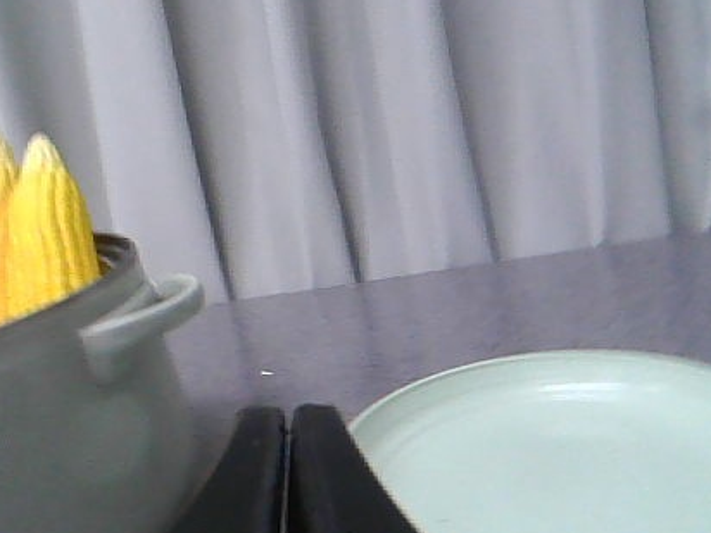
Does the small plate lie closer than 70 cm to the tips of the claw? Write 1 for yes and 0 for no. 1
